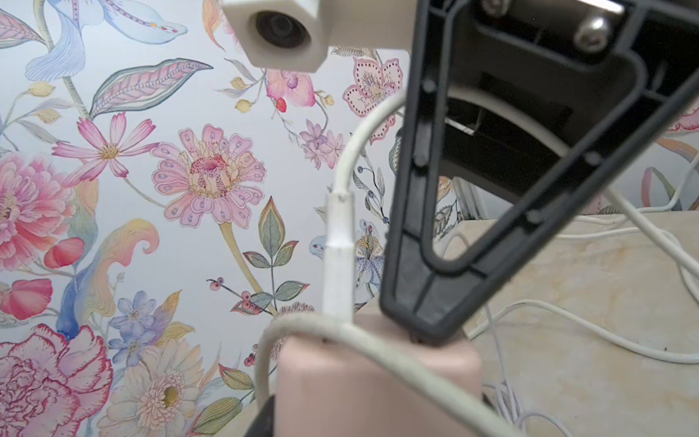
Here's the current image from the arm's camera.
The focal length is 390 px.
Input: Could you figure out which of the surface at (251, 315) and the surface at (454, 17) is farther away?
Output: It's the surface at (251, 315).
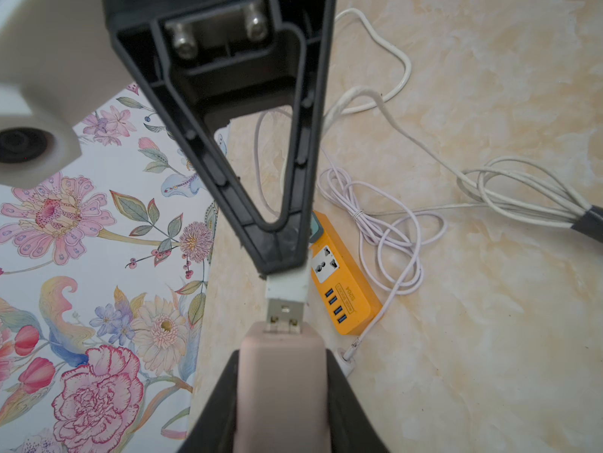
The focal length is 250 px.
Input: Could you figure out which of the surface at (118, 261) and the surface at (50, 338) is farther away?
Output: It's the surface at (118, 261).
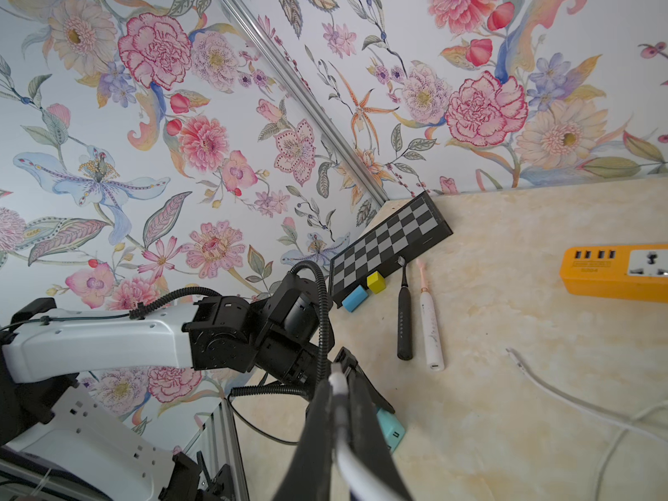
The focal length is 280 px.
Input: Could you figure out which of the surface at (467, 462) and the surface at (469, 350) is farther away?
Output: It's the surface at (469, 350).
